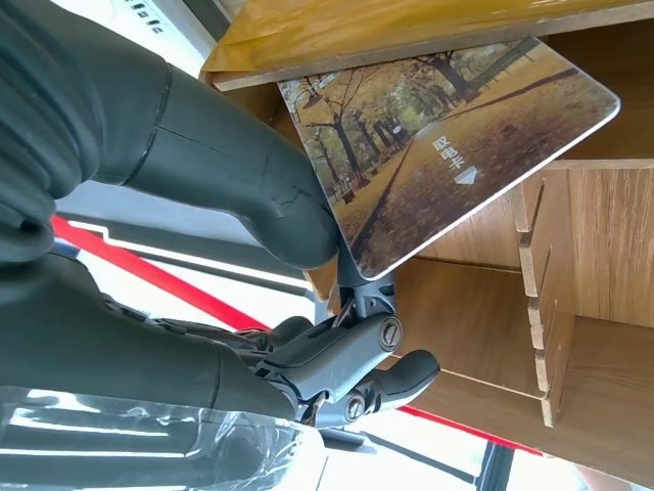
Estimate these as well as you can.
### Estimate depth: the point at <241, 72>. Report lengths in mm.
In this image, the depth of the point at <241, 72> is roughly 137 mm.

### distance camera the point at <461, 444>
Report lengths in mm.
The point at <461, 444> is at a depth of 3186 mm.

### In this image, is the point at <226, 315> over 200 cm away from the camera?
No.

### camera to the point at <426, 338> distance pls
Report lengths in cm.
The distance between the lens and the point at <426, 338> is 19.1 cm.

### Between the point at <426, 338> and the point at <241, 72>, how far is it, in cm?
A straight line from the point at <241, 72> to the point at <426, 338> would be 12.9 cm long.

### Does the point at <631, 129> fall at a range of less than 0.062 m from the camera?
No.

